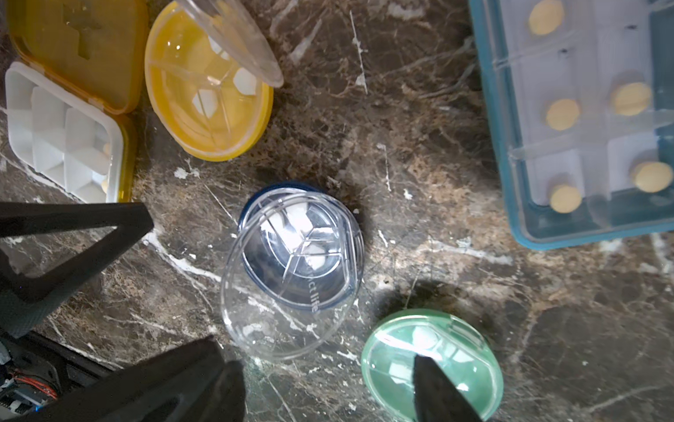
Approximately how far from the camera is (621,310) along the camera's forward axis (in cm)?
14.7

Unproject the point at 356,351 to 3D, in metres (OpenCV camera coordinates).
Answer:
(0.013, 0.088, 0.200)

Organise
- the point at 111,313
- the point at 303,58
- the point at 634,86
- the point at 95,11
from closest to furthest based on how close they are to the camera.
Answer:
1. the point at 634,86
2. the point at 303,58
3. the point at 95,11
4. the point at 111,313

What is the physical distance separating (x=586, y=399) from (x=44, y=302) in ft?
0.940

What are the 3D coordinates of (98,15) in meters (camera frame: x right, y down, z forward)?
(-0.144, -0.109, 0.170)

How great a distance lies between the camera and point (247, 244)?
175 millimetres

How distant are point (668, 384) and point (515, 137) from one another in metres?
0.145

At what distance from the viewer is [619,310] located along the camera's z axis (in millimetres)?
147

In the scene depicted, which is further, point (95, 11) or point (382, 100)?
point (95, 11)

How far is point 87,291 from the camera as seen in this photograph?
10.30 inches

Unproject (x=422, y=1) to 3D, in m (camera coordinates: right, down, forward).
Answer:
(0.037, -0.085, 0.128)

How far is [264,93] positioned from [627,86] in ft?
0.482

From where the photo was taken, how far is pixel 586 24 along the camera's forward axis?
0.111 metres

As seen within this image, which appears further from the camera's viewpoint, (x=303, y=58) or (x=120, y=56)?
(x=120, y=56)

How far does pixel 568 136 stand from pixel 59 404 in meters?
0.185

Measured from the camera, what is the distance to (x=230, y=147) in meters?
0.156

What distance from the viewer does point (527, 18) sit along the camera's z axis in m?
0.118

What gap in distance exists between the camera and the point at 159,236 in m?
0.215

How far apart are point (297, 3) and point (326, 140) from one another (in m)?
0.062

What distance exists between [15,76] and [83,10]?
0.216 ft

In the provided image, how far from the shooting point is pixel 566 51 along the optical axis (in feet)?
0.377

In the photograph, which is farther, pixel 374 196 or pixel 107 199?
pixel 107 199

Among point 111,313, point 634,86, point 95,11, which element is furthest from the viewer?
point 111,313
